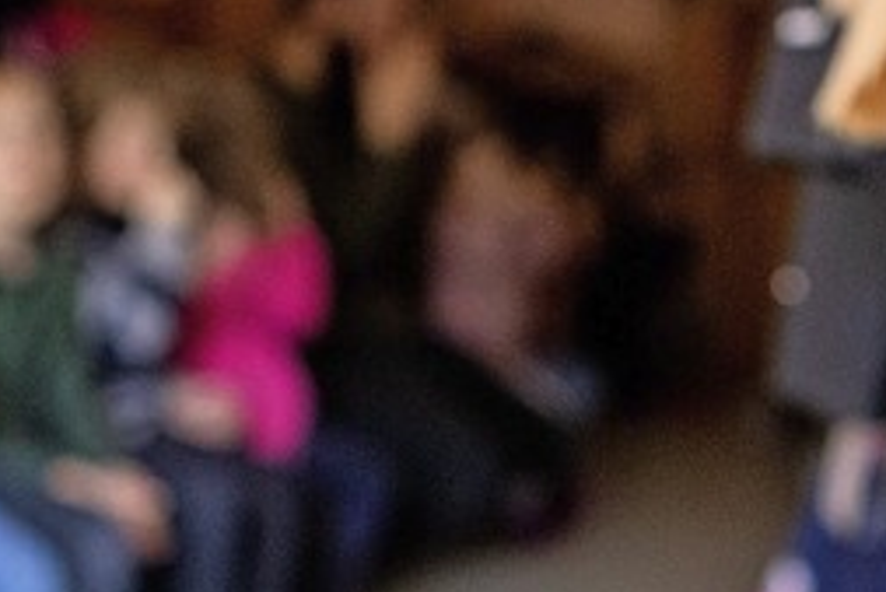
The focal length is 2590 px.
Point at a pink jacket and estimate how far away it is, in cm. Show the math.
Pixel: (264, 338)
Edge pixels: (260, 460), (267, 239)
Size in the image = sqrt((267 - 260)**2 + (460 - 239)**2) = 221 px
Actual size ~ 25.8 cm
Depth = focal length * actual size / size in the image = 2590 * 25.8 / 221 = 302.4 cm
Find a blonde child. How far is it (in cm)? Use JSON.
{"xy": [50, 418], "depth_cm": 270.4}
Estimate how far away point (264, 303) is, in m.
3.057
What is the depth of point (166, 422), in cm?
288.3
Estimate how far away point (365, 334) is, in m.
3.397
